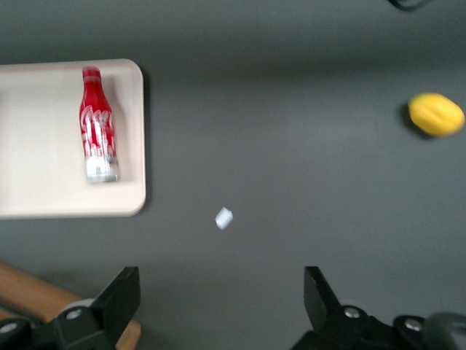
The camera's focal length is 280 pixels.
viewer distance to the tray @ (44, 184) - 0.498m
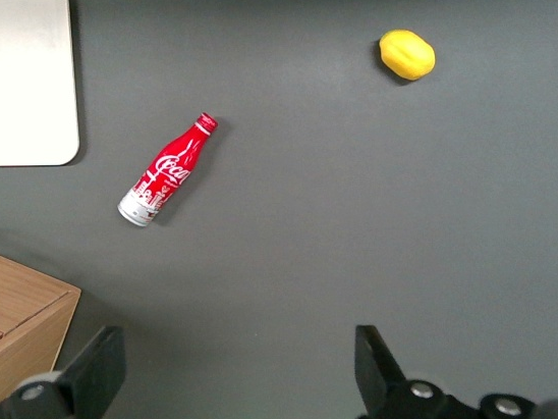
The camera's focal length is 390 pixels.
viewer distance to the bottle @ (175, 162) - 0.548m
